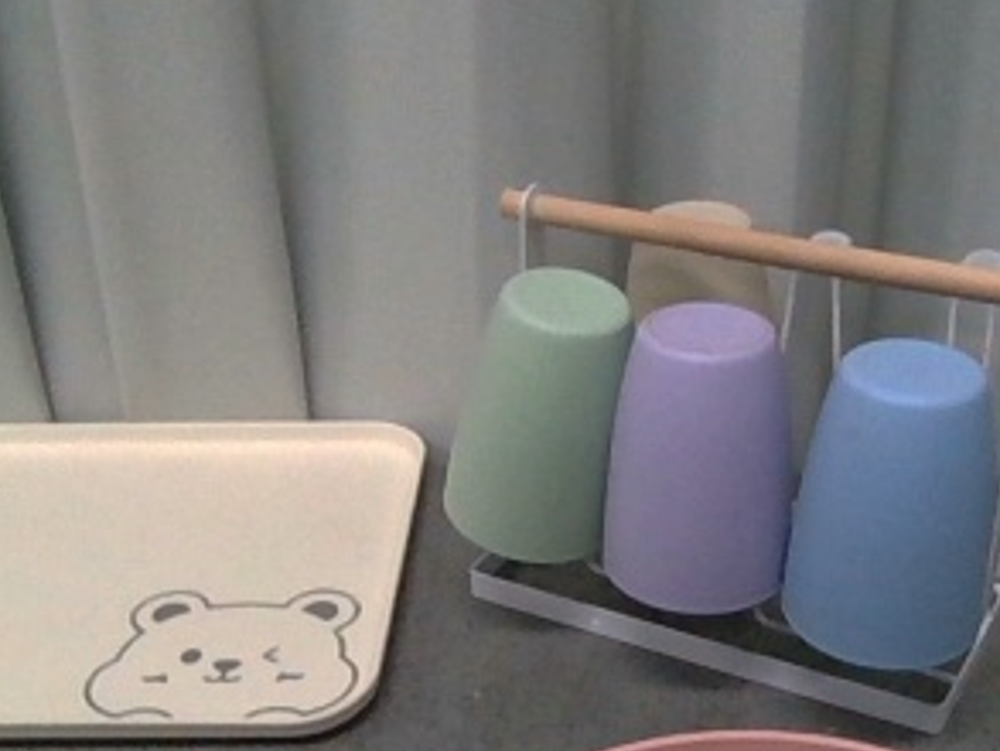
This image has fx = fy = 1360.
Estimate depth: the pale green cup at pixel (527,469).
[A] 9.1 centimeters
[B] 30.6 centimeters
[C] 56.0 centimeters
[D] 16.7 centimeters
[C] 56.0 centimeters

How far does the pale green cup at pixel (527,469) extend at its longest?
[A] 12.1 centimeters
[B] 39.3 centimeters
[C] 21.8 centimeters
[A] 12.1 centimeters

